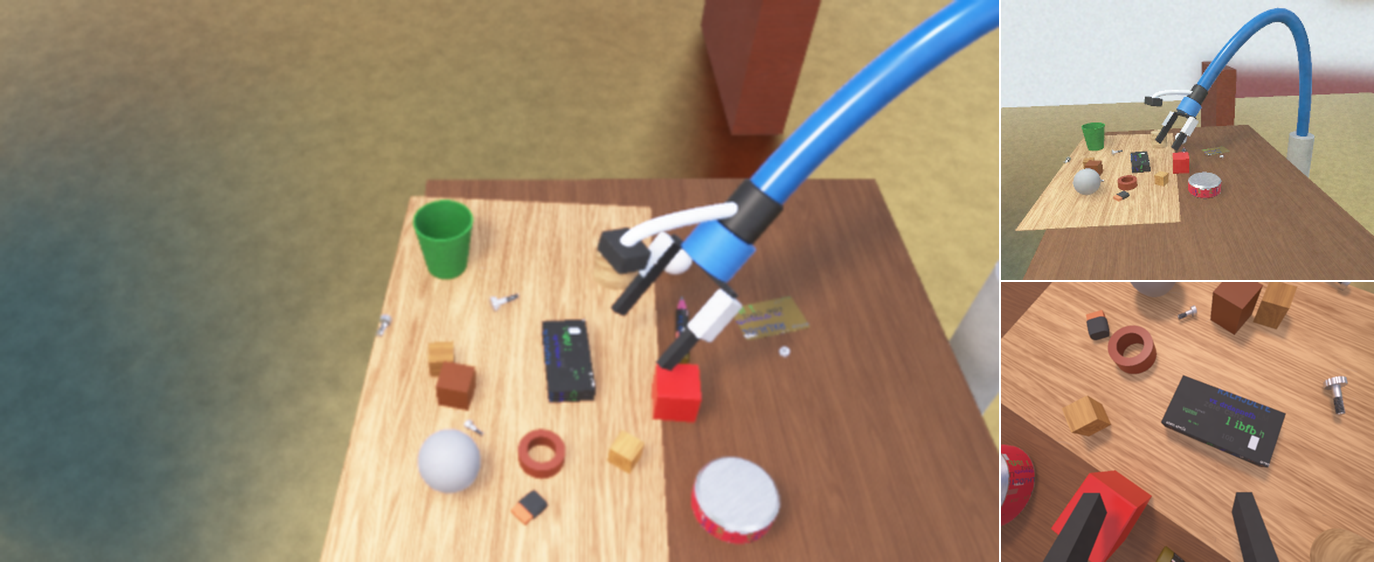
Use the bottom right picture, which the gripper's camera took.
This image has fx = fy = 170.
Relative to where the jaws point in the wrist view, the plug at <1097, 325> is 99 mm up.
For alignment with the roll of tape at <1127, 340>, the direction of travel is left.
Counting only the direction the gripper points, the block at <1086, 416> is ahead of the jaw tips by 78 mm.
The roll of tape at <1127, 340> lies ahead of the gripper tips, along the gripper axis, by 158 mm.
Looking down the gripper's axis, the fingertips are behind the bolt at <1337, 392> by 94 mm.
